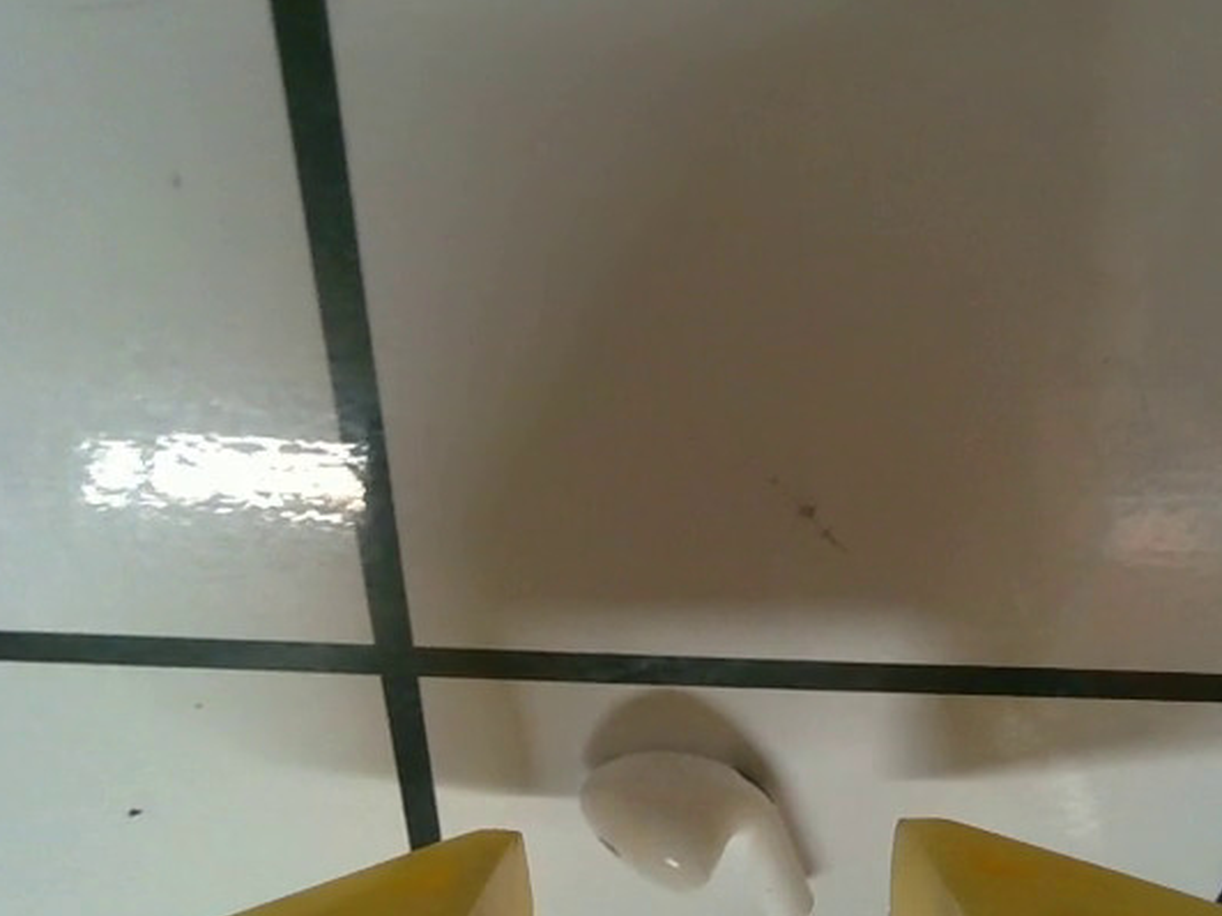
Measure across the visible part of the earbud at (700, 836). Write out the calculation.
Physical span ≈ 1.4 cm
Edge pixels: (683, 889), (725, 765)
Span in the image = sqrt((725 - 683)^2 + (889 - 765)^2) = 131 px
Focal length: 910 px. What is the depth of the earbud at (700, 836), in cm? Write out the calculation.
Distance = focal length * physical span / span in the image = 910 * 1.4 / 131 = 9.7 cm
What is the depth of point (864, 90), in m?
0.064
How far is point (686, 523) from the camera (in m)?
0.083
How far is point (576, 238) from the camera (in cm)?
7.0
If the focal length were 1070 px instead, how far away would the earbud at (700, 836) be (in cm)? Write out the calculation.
Distance = focal length * physical span / span in the image = 1070 * 1.4 / 131 = 11.4 cm
